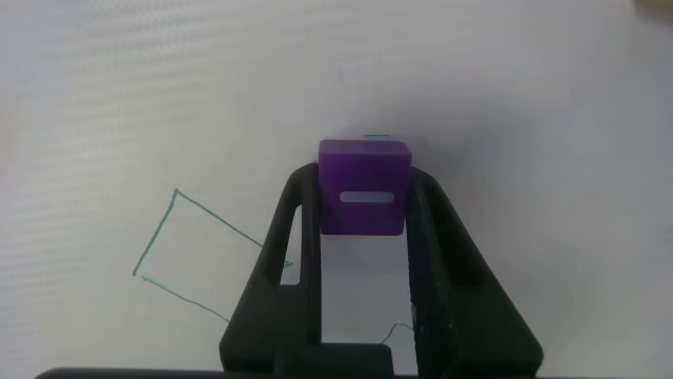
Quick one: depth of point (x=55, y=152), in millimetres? 118 mm.
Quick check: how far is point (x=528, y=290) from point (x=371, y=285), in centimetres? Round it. 7 cm.
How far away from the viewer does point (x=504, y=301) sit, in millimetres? 73 mm.
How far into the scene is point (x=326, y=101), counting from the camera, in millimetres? 114 mm.
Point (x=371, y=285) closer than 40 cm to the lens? Yes.
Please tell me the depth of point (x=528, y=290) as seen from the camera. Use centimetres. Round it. 15 cm.
